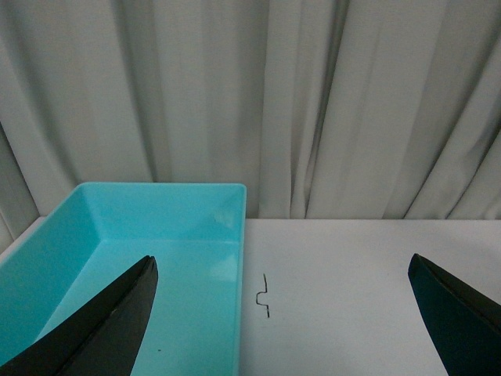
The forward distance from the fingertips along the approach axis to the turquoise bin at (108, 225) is 315 millimeters.
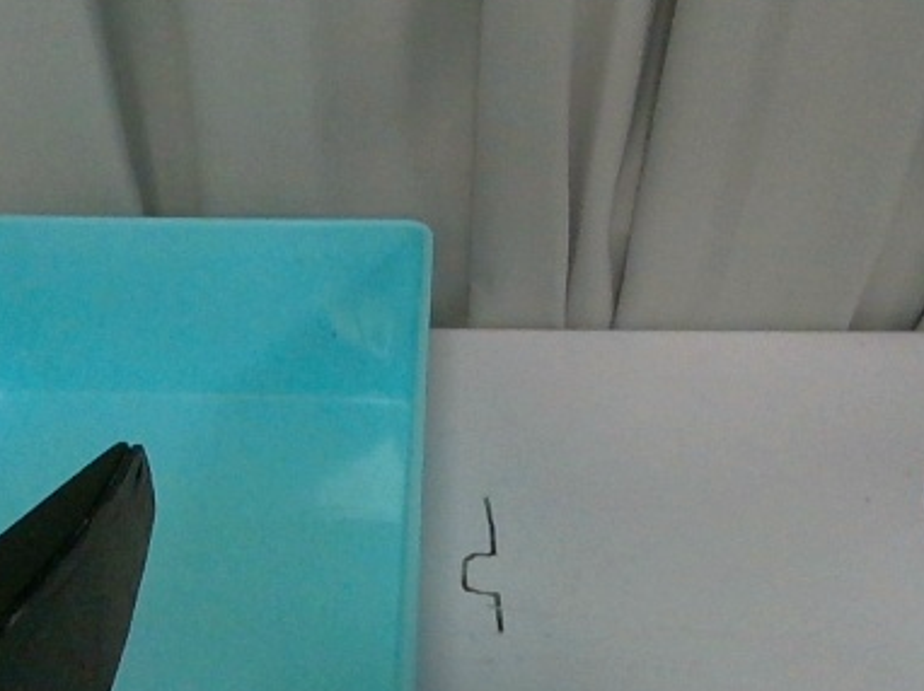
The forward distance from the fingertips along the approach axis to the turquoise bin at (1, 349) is 317 millimeters.
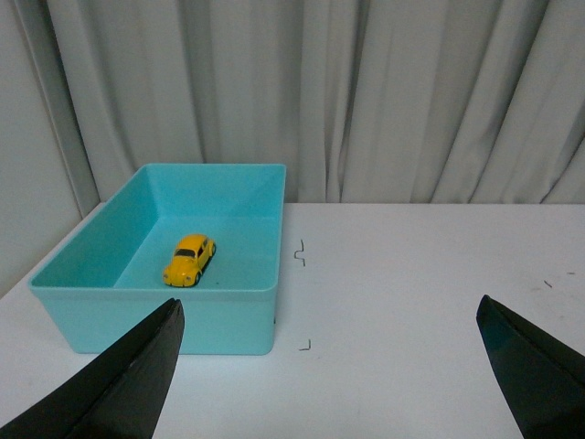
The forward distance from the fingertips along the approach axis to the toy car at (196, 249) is 320 millimeters.
